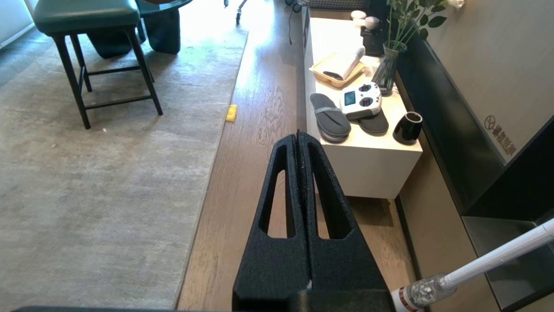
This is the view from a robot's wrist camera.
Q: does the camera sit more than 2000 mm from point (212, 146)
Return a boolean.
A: false
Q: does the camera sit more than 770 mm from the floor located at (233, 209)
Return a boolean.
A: true
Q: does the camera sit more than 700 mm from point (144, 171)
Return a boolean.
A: true
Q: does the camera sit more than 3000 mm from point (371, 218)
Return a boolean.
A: false
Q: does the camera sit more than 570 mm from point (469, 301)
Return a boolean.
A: true
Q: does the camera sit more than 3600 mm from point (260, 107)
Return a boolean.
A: false
